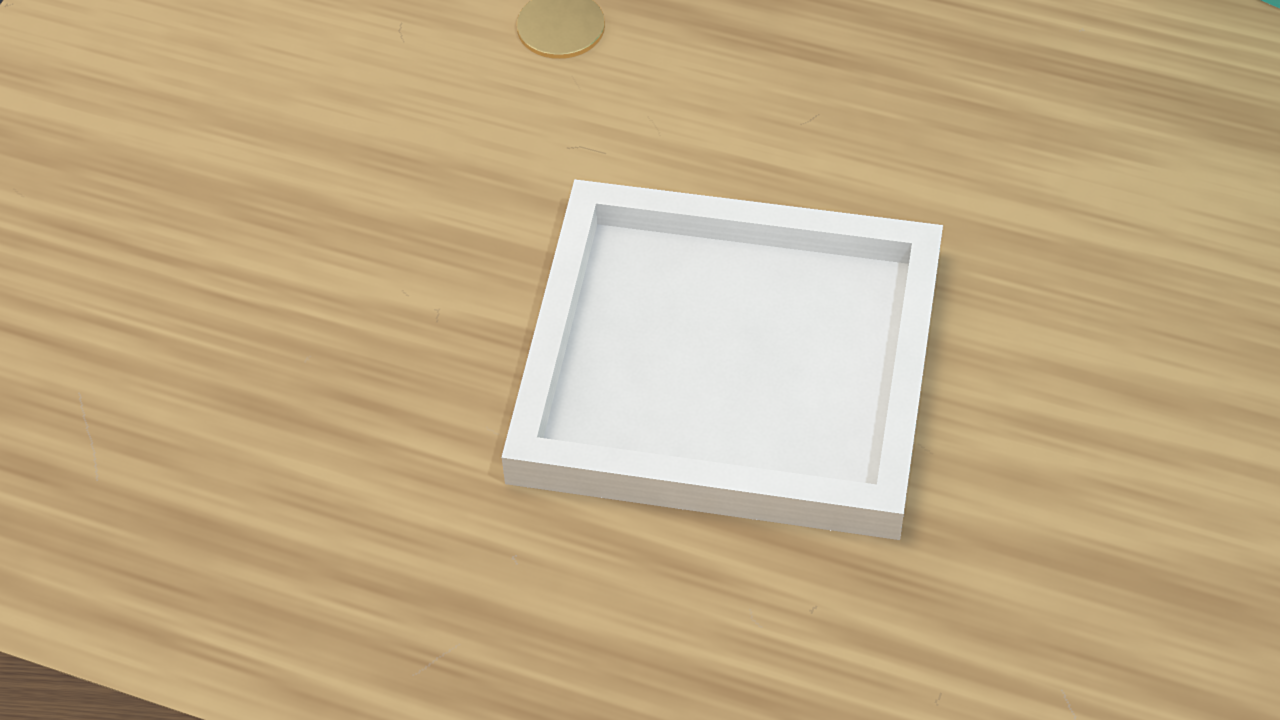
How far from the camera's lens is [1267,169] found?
580 mm

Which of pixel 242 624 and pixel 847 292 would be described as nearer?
pixel 242 624

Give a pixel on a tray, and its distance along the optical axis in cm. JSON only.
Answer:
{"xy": [728, 359], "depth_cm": 54.5}

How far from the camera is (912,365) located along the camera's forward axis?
533 millimetres

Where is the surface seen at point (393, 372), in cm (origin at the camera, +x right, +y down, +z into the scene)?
(-5.9, 0.3, 54.9)

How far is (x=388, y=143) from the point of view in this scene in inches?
23.33

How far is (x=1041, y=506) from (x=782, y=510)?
0.06 meters

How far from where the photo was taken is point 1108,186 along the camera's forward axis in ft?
1.90

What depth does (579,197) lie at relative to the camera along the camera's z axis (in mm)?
566

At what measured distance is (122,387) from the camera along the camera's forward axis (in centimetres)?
54.9

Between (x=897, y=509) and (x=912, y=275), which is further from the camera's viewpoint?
(x=912, y=275)

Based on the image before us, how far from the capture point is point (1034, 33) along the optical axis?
0.61m

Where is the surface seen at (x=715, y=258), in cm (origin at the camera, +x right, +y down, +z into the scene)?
(1.9, -2.5, 56.4)

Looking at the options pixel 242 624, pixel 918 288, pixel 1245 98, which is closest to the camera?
pixel 242 624

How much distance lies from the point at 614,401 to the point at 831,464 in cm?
5.3

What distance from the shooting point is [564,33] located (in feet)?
2.01

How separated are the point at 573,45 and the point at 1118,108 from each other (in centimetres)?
14.4

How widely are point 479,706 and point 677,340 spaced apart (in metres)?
0.10
